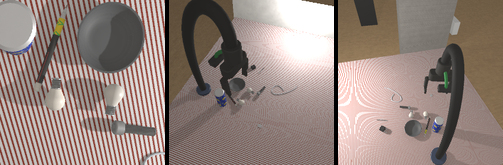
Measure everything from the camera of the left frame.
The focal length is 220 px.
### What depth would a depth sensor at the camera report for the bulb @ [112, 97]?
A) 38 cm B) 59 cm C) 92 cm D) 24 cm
A

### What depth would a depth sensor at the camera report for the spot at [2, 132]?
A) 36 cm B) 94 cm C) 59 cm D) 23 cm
A

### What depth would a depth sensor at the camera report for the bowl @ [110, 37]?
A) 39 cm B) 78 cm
A

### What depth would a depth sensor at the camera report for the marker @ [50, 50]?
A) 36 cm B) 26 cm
A

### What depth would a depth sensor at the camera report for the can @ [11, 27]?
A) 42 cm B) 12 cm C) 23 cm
C

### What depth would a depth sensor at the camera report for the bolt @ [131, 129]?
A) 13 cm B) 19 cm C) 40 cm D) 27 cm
C

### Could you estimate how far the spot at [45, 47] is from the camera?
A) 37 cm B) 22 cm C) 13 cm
A

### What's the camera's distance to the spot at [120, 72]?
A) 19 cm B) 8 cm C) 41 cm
C

